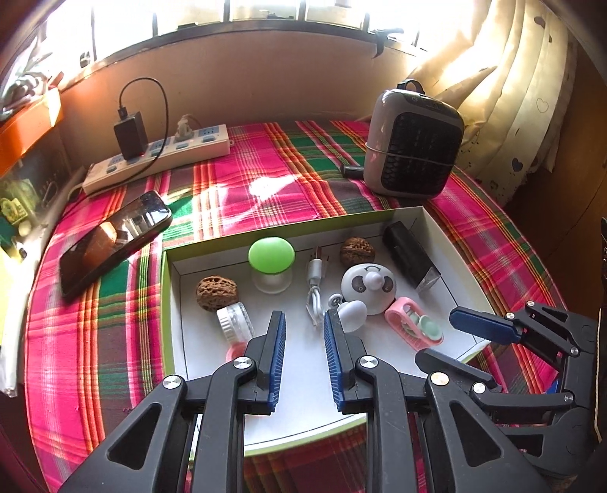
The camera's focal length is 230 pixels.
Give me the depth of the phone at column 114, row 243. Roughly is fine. Maybe 18 centimeters.
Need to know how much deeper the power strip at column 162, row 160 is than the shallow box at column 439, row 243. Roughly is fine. 7 centimeters behind.
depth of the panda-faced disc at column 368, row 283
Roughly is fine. It's 17 centimeters away.
